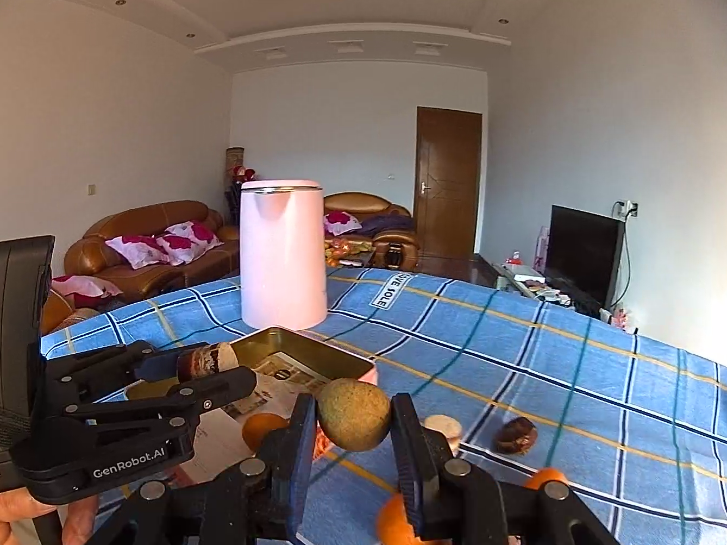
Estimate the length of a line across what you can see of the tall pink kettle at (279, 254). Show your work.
Actual size: about 12.3 cm
Endpoints: (240, 256), (324, 253)
Size in pixels = sqrt((324 - 240)^2 + (256 - 253)^2) = 84 px
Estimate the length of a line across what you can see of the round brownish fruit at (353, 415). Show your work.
Actual size: about 2.5 cm
Endpoints: (353, 379), (353, 451)
Size in pixels = 451 - 379 = 72 px
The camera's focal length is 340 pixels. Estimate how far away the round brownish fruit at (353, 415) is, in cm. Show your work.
Depth = focal length * actual size / size in pixels = 340 * 2.5 / 72 = 11.8 cm
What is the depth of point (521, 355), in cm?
38.8
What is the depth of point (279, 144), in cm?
398.9
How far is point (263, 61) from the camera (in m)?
3.40
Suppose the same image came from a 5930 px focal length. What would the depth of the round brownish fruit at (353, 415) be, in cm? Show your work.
Depth = focal length * actual size / size in pixels = 5930 * 2.5 / 72 = 205.9 cm
